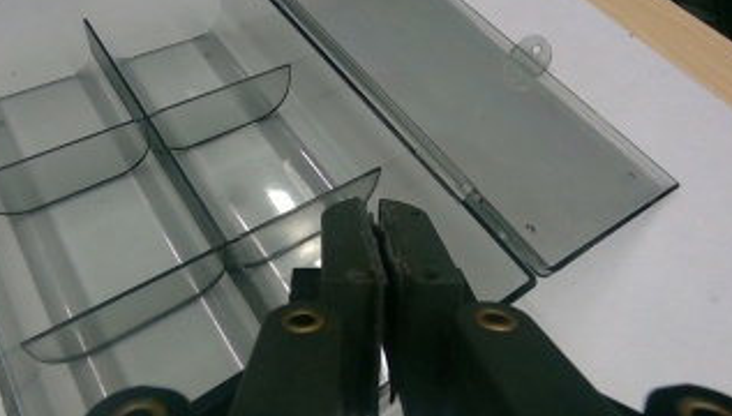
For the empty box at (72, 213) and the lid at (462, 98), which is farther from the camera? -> the lid
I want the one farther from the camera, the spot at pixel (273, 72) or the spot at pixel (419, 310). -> the spot at pixel (273, 72)
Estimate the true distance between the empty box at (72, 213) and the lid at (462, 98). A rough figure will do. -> 171 mm
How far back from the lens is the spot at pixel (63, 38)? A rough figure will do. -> 190 mm
